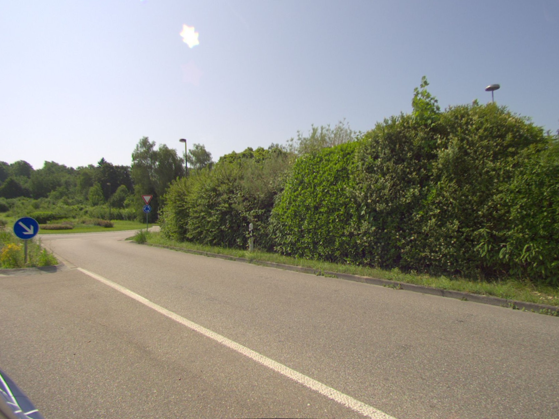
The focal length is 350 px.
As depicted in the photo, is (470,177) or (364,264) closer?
(470,177)

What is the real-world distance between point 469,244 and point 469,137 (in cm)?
209

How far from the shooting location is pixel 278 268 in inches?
395

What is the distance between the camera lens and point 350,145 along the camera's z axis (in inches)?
462

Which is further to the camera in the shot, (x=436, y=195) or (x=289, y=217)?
(x=289, y=217)

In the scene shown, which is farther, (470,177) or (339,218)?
(339,218)

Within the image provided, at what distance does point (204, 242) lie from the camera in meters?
14.9

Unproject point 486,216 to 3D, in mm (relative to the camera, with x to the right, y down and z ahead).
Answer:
(3931, 132, 6621)

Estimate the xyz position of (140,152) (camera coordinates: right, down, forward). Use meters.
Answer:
(-30.15, -11.98, 75.43)

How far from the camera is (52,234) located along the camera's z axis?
3526 centimetres

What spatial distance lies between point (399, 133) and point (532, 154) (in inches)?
103

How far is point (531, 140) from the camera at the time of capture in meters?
6.64

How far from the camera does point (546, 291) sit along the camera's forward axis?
6086 millimetres

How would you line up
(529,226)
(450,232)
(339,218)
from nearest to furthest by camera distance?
(529,226) < (450,232) < (339,218)

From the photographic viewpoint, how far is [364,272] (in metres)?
8.89

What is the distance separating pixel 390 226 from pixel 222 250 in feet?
25.2

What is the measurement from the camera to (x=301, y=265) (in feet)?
33.1

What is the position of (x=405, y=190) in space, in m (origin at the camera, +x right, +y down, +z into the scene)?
(2.81, -0.41, 7.79)

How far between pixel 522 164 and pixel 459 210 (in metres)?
1.33

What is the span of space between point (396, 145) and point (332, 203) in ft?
7.55

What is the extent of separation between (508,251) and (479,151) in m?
1.93

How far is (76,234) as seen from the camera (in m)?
36.5

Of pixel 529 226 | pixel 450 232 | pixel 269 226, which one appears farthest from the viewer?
pixel 269 226
